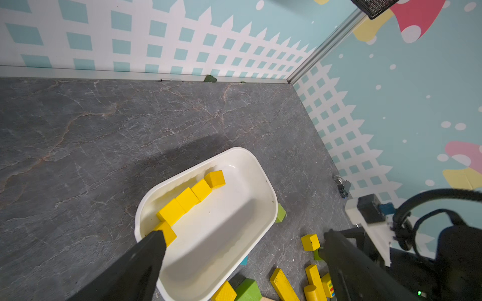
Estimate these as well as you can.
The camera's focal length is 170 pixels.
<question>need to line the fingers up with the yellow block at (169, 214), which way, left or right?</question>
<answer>left</answer>
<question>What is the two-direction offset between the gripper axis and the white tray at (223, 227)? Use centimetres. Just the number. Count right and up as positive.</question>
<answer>-3.9, -19.9</answer>
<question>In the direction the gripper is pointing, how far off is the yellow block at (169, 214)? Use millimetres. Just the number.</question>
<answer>130</answer>
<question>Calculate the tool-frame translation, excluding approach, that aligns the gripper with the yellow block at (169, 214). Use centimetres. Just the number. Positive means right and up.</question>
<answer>-11.6, -12.4</answer>
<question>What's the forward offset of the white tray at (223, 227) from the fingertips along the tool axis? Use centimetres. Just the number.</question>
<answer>16.8</answer>
